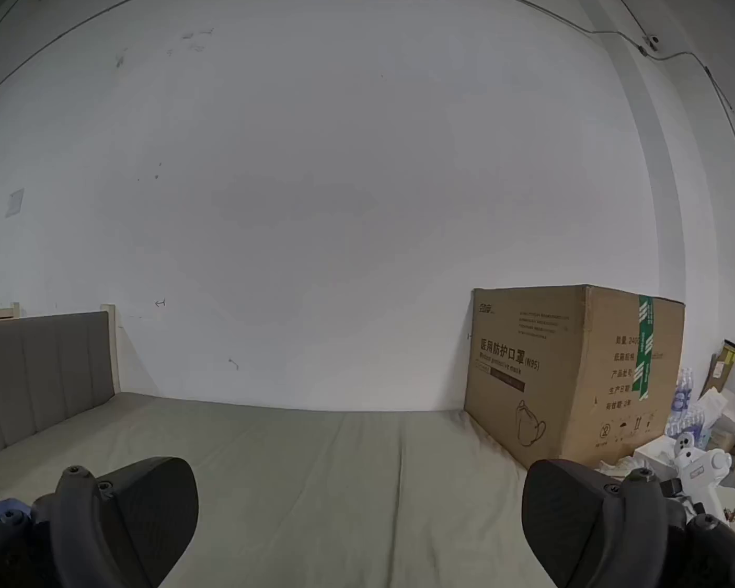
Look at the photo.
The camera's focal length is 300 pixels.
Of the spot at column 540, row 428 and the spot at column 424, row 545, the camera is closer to the spot at column 424, row 545.
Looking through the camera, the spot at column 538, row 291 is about 72 cm away.
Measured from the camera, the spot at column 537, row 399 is 67 cm away.
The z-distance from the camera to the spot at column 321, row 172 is 107 cm.
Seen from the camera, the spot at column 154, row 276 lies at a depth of 101 cm.
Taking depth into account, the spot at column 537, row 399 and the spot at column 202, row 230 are 127 cm apart.
